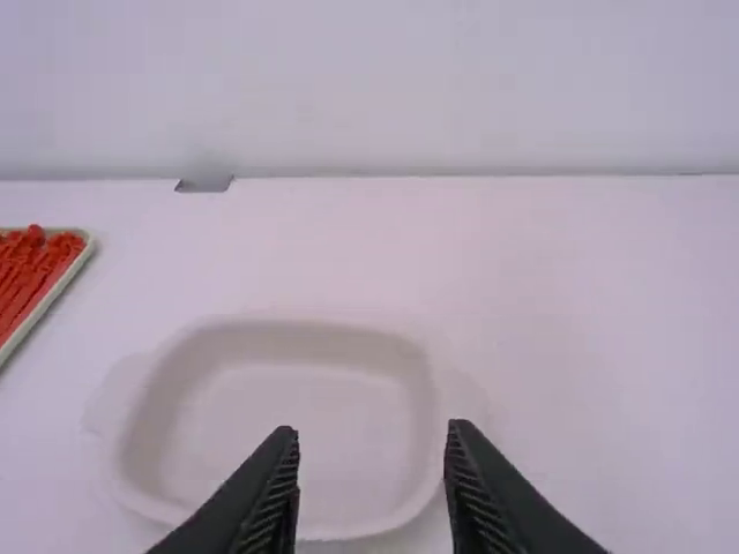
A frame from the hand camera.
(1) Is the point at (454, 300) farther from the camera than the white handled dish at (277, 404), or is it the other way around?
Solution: point at (454, 300)
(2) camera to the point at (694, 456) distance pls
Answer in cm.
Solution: 27.8
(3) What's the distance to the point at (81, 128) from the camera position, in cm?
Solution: 54.0
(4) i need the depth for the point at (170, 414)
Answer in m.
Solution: 0.304
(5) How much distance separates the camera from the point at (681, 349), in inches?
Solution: 13.3
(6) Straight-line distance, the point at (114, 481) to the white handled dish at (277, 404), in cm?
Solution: 10.6
